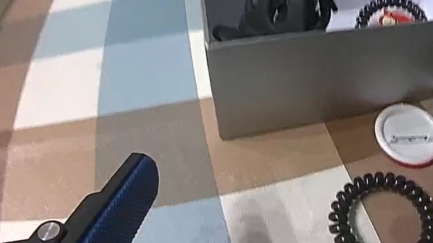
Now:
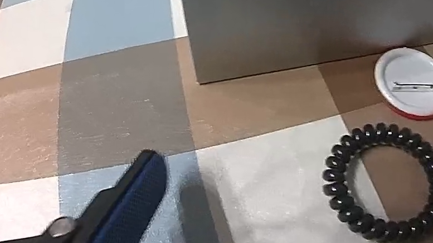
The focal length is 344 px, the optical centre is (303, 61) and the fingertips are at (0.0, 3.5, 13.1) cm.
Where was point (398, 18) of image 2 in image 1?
[395, 79]
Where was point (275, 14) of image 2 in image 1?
[289, 82]
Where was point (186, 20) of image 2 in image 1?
[211, 83]
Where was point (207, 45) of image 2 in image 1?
[229, 107]
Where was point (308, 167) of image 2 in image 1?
[316, 209]
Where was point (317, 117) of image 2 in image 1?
[324, 167]
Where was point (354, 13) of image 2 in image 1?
[355, 78]
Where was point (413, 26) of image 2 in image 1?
[409, 85]
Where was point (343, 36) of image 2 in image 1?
[346, 97]
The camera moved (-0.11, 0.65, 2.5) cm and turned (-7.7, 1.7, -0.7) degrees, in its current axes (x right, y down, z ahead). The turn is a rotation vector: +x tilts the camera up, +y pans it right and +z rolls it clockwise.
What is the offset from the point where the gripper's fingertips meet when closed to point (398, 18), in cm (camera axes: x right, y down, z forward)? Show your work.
In image 1: (395, 79)
Lens distortion: too large to triangulate
Depth ≈ 15.6 cm
Right of the camera ≈ 4.5 cm
Down from the camera ≈ -2.0 cm
From the fingertips = (right, down, depth) - fingertips = (4.5, -2.0, 15.6) - (0.0, 3.5, 13.1) = (4.5, -5.5, 2.5) cm
If I closed now, would that point be between the fingertips? no
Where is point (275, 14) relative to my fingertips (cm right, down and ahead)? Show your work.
In image 1: (289, 82)
Lens distortion: small
Without the rotation = (289, 82) rotated by (7.7, -1.7, 0.7) degrees = (279, 35)
Parallax in y = 35 - 14 = 21 px
Pixels from centre = 35 - 61 = -26 px
Depth = (focal length · move down - pixels from centre · move ahead) / parallax = (344 · 0.65 - (-26) · 2.5) / 21 = (223.6 - (-65)) / 21 = 288.6 / 21 = 13.7 cm
Right of the camera = (x - centre x) · depth / focal length = (275 - 303) · 13.7 / 344 = -1.1 cm
Down from the camera = (y - centre y) · depth / focal length = (14 - 61) · 13.7 / 344 = -1.9 cm
From the fingertips = (right, down, depth) - fingertips = (-1.1, -1.9, 13.7) - (0.0, 3.5, 13.1) = (-1.1, -5.4, 0.6) cm
If I closed now, would that point be between the fingertips? no
